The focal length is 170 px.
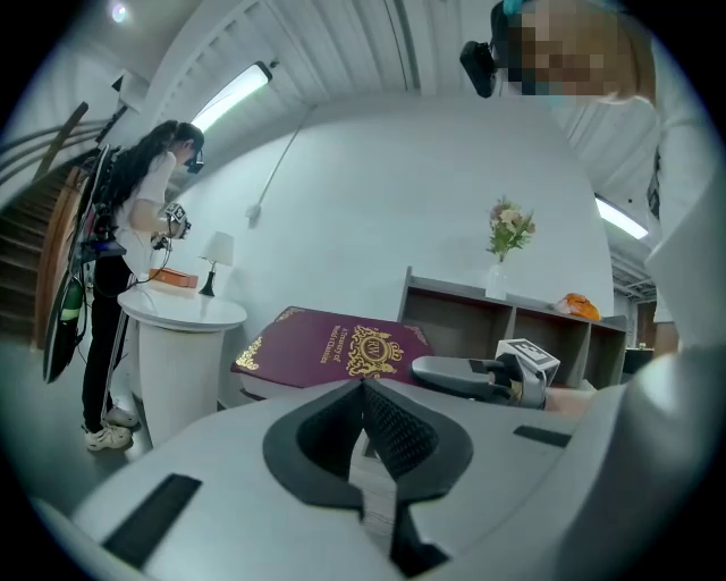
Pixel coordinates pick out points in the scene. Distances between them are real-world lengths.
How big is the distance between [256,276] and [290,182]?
65.0cm

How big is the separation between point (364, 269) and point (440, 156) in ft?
2.300

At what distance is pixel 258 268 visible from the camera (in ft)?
2.884

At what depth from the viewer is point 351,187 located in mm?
796

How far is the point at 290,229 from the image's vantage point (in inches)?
33.78

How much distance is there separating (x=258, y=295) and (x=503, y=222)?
109.3cm

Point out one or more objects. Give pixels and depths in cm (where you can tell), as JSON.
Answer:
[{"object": "person", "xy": [126, 261]}, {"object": "book", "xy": [336, 346]}, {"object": "white pedestal table", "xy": [176, 325]}, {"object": "flower vase", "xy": [504, 234], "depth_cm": 40.6}]

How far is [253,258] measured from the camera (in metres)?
0.909

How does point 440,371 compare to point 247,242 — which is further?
point 247,242

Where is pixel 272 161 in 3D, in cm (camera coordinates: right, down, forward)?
(-75.9, -106.5, 111.6)

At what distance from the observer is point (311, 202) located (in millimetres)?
857

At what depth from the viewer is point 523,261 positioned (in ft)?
1.647

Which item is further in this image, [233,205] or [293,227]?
[233,205]

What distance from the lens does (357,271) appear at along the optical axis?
2.269ft

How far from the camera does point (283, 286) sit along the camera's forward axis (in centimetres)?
79.5

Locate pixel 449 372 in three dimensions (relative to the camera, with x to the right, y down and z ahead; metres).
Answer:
(0.086, 0.084, 0.153)

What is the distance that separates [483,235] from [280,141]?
5.902ft

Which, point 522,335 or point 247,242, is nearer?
point 522,335
